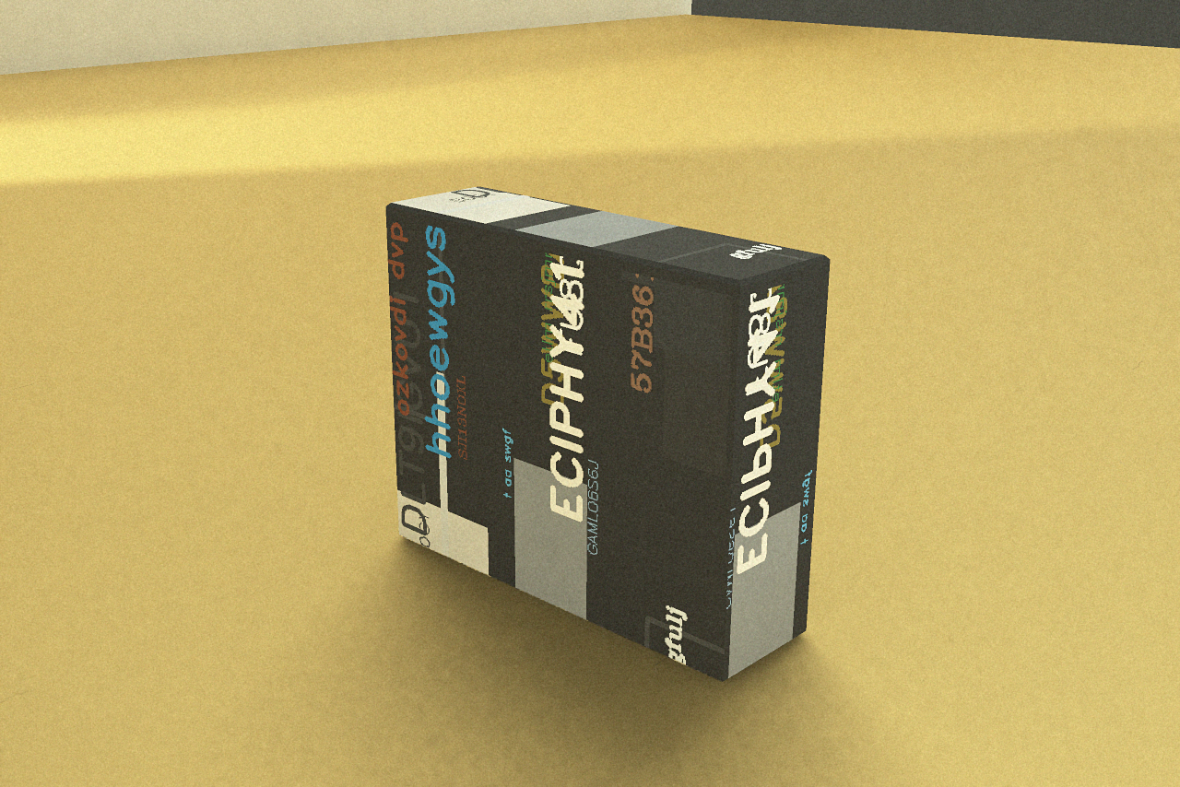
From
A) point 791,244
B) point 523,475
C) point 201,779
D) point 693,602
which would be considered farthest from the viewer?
point 791,244

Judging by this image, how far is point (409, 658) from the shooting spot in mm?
266

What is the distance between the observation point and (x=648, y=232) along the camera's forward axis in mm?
266

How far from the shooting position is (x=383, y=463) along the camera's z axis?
357 millimetres

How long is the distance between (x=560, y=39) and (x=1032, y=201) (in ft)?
2.791

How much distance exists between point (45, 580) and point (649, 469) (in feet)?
0.434

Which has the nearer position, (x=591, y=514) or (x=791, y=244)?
(x=591, y=514)

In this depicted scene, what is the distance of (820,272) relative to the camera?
0.249m

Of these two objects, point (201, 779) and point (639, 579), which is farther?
point (639, 579)

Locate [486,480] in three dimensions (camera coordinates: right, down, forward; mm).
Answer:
(-21, 18, 290)

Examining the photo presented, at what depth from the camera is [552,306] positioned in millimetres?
264

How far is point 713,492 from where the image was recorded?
9.74 inches

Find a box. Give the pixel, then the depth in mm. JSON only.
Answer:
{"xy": [611, 416], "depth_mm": 260}

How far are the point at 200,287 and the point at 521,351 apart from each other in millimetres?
277

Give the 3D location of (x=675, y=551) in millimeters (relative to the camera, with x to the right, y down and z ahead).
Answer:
(15, 29, 257)

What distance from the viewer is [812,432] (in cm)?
26.0

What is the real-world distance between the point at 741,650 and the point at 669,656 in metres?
0.014

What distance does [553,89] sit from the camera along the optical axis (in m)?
1.061
